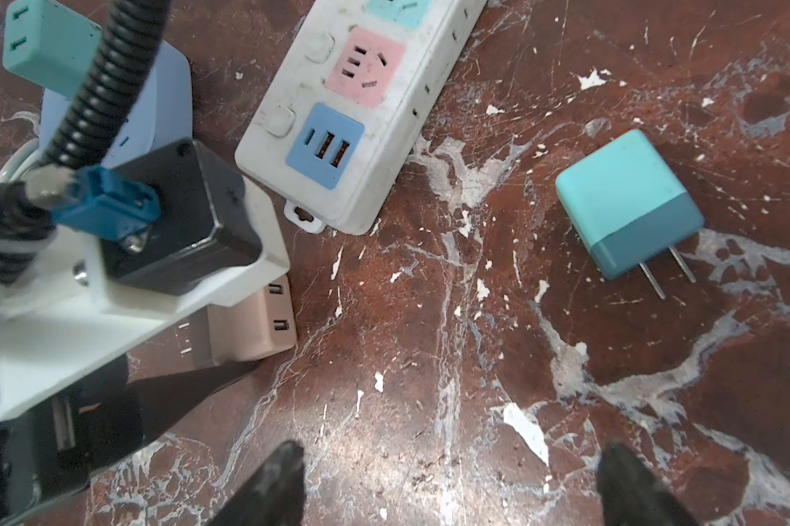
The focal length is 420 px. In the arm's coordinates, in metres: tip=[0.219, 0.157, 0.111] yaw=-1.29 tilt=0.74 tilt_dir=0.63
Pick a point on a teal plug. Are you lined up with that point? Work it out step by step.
Teal plug: at (629, 213)
Going straight down, the gripper lands at: (511, 390)
Gap right in the image: about 0.054 m
Gap up in the image: about 0.068 m
Image right, in the arm's axes = (cos(yaw), sin(yaw)) = (cos(-1.29), sin(-1.29)) = (0.277, -0.961)
Image up, in the arm's axes = (-sin(yaw), cos(yaw)) = (0.961, 0.277)
Move = gap right * image right + gap up * image up = 0.054 * (0.277, -0.961) + 0.068 * (0.961, 0.277) = (0.080, -0.033) m
Goal = tip + move = (0.219, 0.157) + (0.080, -0.033) = (0.299, 0.124) m
Distance to move = sqrt(0.080^2 + (-0.033)^2) = 0.087 m
Lined up (within 0.02 m)? 0.087 >= 0.02, so no
